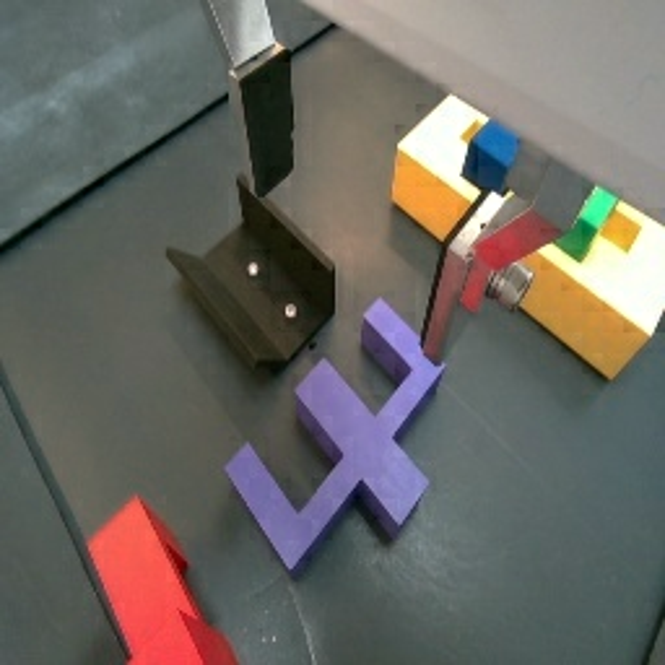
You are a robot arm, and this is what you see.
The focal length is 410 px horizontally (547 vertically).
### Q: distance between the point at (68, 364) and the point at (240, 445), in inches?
6.3 inches.

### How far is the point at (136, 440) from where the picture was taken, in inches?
12.3 inches.

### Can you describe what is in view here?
Several colourful pieces sit on a dark grey surface, including a purple piece with hooked arms, a red piece in the lower left corner and a yellow block at the right. A black angled holder with two screws is fixed to the surface near the middle. Two gripper fingers reach in from the top.

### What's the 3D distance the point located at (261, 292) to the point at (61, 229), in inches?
8.6 inches.

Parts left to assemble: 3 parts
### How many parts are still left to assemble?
There are 3 parts left to assemble.

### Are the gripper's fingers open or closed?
Open, with a wide gap

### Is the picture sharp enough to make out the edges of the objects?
Yes, it is a little soft and grainy, but the edges of the objects are clear.

